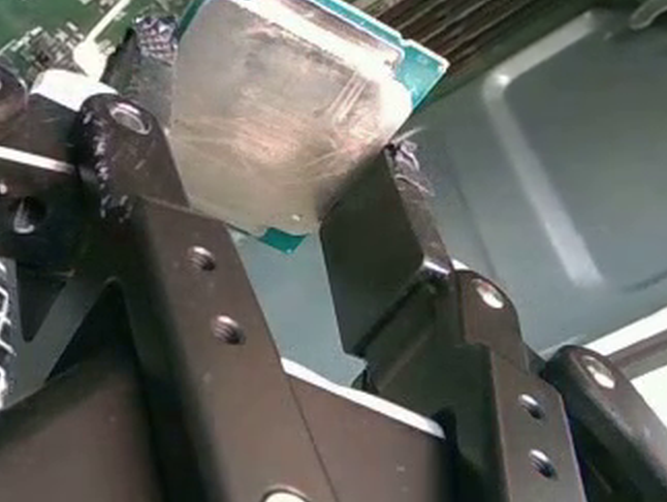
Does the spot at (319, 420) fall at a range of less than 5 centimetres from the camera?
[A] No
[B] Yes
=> A
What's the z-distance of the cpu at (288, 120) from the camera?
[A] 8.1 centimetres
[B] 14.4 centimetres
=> B
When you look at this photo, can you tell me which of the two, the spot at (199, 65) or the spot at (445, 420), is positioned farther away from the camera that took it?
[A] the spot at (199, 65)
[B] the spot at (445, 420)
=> A
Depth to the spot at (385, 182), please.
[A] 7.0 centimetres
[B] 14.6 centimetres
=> B
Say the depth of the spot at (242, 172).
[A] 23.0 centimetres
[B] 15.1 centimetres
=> B
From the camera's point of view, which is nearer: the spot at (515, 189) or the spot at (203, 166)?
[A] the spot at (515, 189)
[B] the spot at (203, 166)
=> B
